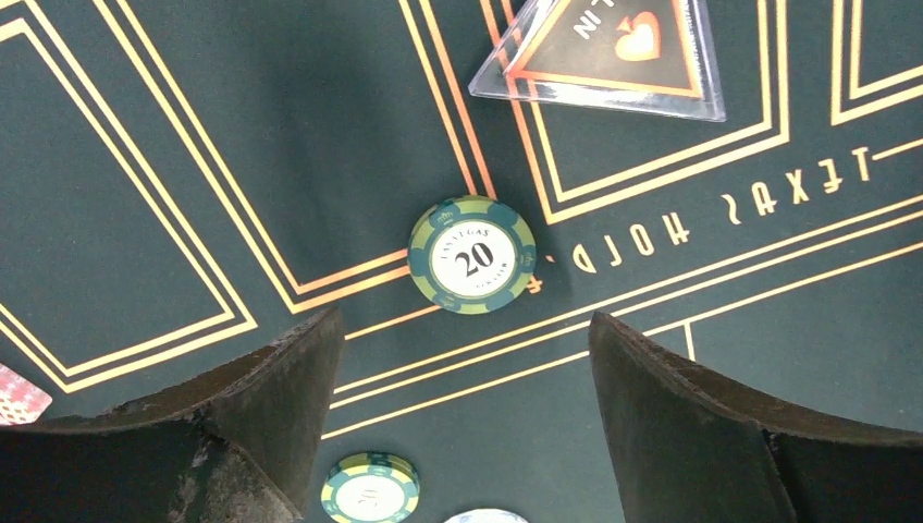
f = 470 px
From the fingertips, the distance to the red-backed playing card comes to 15.8 centimeters.
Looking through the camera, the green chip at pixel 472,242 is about 14.6 centimeters away.
